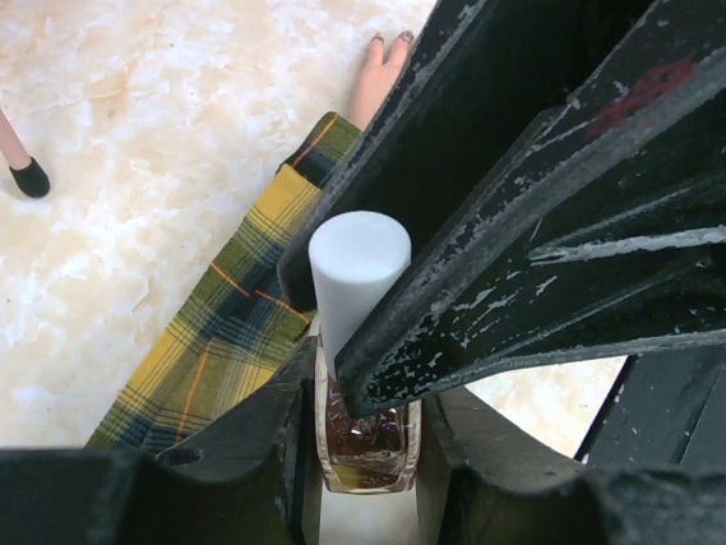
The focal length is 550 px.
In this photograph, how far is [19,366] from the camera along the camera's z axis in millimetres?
348

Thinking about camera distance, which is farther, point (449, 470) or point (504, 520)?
point (449, 470)

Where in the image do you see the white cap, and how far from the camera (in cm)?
(359,266), 8.1 cm

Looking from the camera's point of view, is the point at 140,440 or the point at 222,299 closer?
the point at 140,440

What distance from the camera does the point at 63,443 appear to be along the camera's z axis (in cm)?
33.5

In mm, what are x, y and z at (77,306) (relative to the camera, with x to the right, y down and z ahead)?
(-192, 23, 370)

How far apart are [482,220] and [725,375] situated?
0.462m

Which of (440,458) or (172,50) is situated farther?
(172,50)

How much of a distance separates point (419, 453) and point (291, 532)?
0.111ft

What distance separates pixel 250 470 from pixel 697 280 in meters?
0.086

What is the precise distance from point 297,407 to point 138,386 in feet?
0.824

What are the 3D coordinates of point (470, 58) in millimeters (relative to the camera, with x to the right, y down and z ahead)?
(18, -35, 91)

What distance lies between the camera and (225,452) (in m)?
0.076

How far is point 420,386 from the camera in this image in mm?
88

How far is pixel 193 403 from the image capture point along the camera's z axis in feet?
1.023

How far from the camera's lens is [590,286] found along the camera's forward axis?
92mm

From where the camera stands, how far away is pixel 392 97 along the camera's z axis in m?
0.095

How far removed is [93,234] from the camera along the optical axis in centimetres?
39.4
